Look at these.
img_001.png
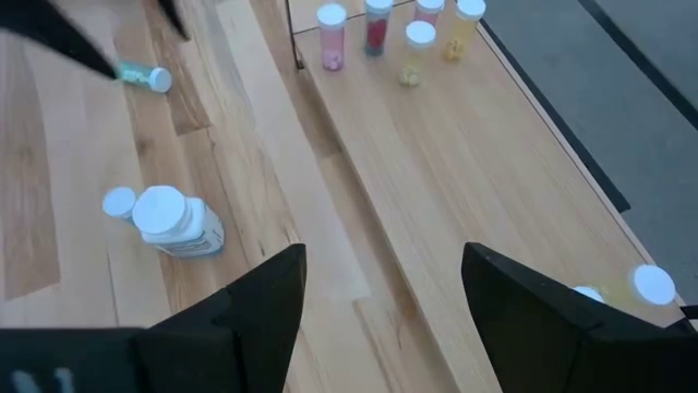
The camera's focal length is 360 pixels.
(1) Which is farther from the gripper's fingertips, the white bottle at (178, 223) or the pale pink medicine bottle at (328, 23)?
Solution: The pale pink medicine bottle.
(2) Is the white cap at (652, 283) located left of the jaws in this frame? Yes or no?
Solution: No.
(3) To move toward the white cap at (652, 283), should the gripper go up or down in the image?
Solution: Down.
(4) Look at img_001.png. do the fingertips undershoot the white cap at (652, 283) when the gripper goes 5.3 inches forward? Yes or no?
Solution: No.
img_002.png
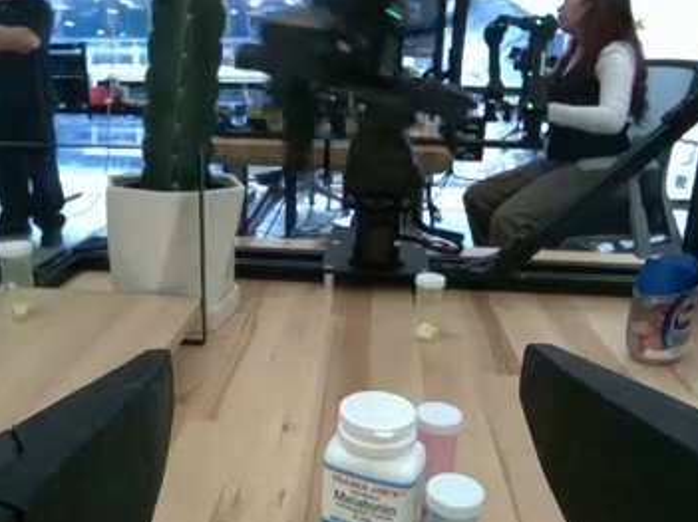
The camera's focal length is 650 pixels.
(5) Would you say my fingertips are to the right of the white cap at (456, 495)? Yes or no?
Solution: No.
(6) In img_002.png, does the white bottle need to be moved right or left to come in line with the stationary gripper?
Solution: Left.
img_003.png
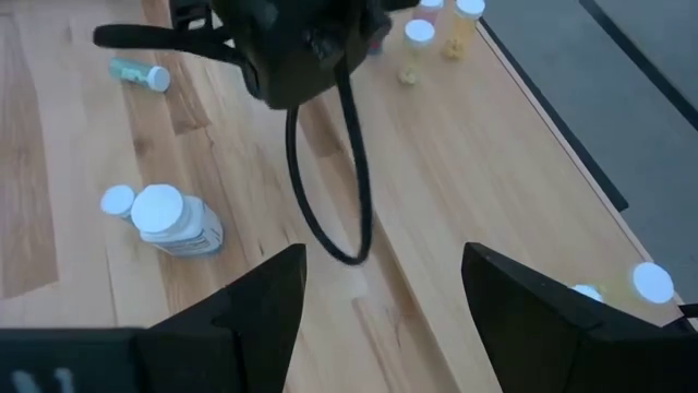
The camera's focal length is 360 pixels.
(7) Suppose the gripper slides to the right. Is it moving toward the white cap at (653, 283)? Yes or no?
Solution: Yes.
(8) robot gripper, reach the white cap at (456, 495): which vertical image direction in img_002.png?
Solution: Down.
